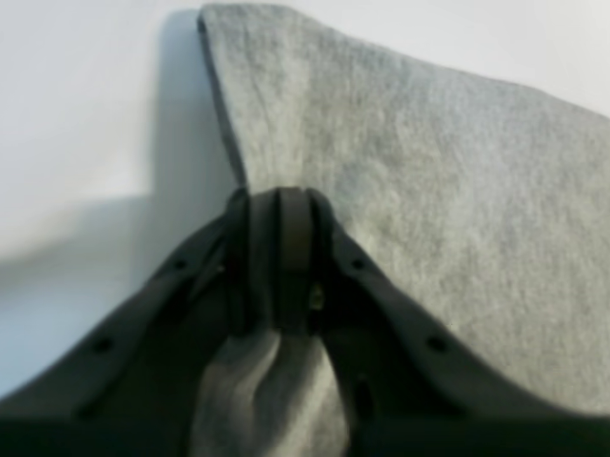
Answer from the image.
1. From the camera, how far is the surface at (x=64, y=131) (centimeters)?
It's roughly 9.0 cm from the lens.
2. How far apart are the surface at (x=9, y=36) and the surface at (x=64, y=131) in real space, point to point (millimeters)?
About 28 mm.
